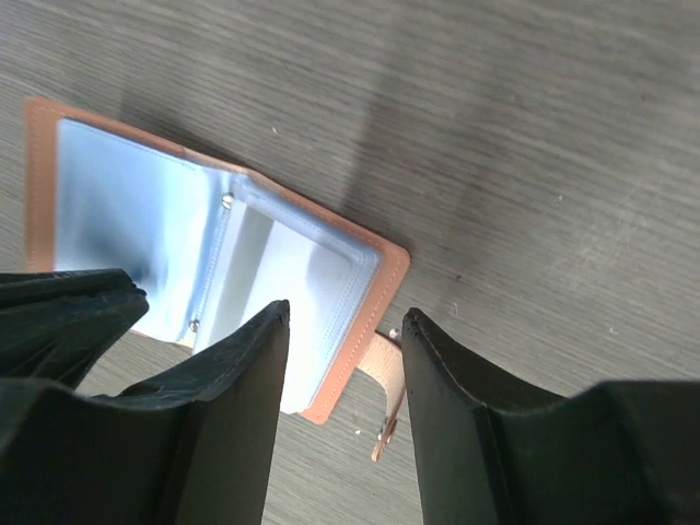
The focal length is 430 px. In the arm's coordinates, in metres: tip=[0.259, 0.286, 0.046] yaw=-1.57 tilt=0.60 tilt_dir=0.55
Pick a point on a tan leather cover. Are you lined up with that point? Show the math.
Tan leather cover: at (42, 112)
Spot straight below the gripper: (366, 285)
Offset right in the image ≈ -0.126 m
Offset up in the image ≈ 0.065 m
Image right, in the arm's axes = (cos(yaw), sin(yaw)) = (cos(-1.57), sin(-1.57)) = (0.001, -1.000)
Image up, in the arm's axes = (-sin(yaw), cos(yaw)) = (1.000, 0.001)
Move = offset right × image right + offset up × image up = -0.126 × (0.001, -1.000) + 0.065 × (1.000, 0.001) = (0.065, 0.126) m
Goal = tip + move = (0.259, 0.286) + (0.065, 0.126) = (0.324, 0.412) m
Distance to move = √(0.065² + 0.126²) = 0.142 m
Lined up (within 0.02 m)? 0.142 ≥ 0.02, so no
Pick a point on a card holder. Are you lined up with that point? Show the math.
Card holder: at (217, 241)
Spot straight below the gripper: (366, 285)
Offset right in the image ≈ -0.067 m
Offset up in the image ≈ 0.012 m
Image right, in the arm's axes = (cos(yaw), sin(yaw)) = (cos(-1.57), sin(-1.57)) = (0.001, -1.000)
Image up, in the arm's axes = (-sin(yaw), cos(yaw)) = (1.000, 0.001)
Move = offset right × image right + offset up × image up = -0.067 × (0.001, -1.000) + 0.012 × (1.000, 0.001) = (0.012, 0.067) m
Goal = tip + move = (0.259, 0.286) + (0.012, 0.067) = (0.271, 0.353) m
Distance to move = √(0.012² + 0.067²) = 0.068 m
Lined up (within 0.02 m)? 0.068 ≥ 0.02, so no
